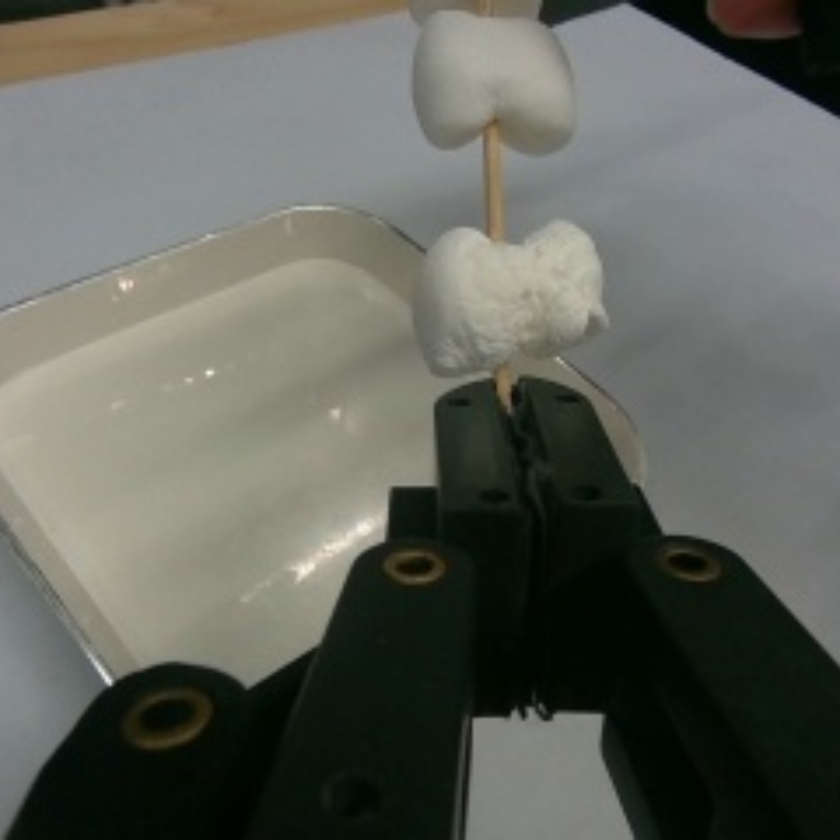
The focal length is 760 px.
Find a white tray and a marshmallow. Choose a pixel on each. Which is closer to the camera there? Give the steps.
White tray: at (180, 411), depth ≈ 21.4 cm
Marshmallow: at (491, 75), depth ≈ 9.9 cm
Compare the depths: 9.9 < 21.4
Answer: marshmallow
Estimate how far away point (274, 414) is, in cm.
22.0
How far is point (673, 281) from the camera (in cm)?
30.3
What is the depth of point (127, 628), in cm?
17.2
